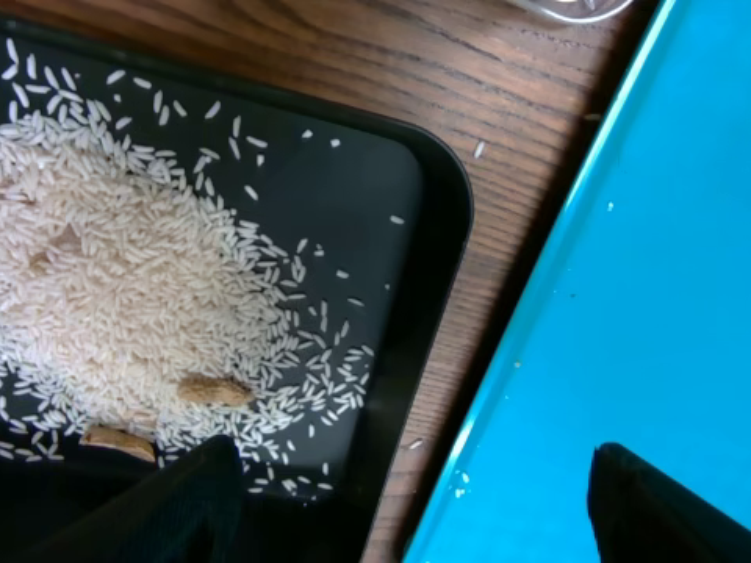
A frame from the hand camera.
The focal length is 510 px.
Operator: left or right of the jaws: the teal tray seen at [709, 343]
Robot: Right
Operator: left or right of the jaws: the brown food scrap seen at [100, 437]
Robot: Left
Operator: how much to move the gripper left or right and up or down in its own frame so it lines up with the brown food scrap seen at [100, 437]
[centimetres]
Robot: 12.8 cm to the left, 7.4 cm down
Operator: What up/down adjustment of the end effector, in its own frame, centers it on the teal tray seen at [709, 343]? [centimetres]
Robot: 4.6 cm down
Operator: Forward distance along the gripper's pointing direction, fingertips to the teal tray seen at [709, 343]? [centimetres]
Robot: 11.3 cm
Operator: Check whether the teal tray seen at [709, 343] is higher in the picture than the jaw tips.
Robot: Yes
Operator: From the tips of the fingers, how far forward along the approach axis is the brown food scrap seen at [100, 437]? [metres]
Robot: 0.085 m
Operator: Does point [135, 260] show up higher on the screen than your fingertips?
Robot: Yes
